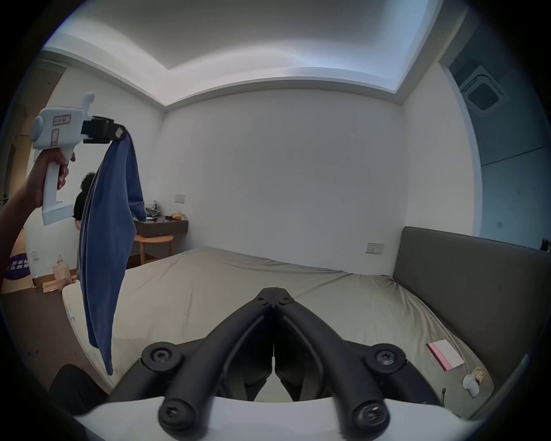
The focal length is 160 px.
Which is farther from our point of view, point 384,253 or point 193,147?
point 193,147

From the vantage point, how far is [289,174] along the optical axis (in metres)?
1.474

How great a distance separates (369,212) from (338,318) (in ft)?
3.321

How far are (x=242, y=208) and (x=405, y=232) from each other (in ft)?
5.166

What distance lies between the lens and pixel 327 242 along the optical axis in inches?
56.14

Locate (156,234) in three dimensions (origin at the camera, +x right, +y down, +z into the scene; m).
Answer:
(-1.148, 0.128, 1.295)

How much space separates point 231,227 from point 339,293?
1.168 metres

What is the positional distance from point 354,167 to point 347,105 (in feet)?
2.282

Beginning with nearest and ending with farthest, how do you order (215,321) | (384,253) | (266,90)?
(215,321) → (384,253) → (266,90)

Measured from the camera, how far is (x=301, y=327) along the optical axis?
67 millimetres

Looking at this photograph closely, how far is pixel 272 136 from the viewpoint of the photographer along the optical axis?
149.1 cm

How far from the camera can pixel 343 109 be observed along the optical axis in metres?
1.320

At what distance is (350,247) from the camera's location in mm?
1380

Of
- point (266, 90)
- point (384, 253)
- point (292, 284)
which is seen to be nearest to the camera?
point (292, 284)

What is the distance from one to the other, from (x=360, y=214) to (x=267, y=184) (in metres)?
0.907

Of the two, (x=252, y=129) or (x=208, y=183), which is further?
(x=208, y=183)

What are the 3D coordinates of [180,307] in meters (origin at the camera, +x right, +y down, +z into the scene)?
(-0.447, 0.407, 0.611)

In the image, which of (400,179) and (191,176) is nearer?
(400,179)

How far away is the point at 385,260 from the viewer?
51.27 inches

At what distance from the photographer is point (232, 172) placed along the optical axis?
1.599m

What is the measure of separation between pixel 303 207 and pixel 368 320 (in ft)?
3.443

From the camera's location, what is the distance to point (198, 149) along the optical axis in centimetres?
169.1

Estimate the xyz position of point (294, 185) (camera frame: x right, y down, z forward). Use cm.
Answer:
(17.4, -32.1, 146.9)
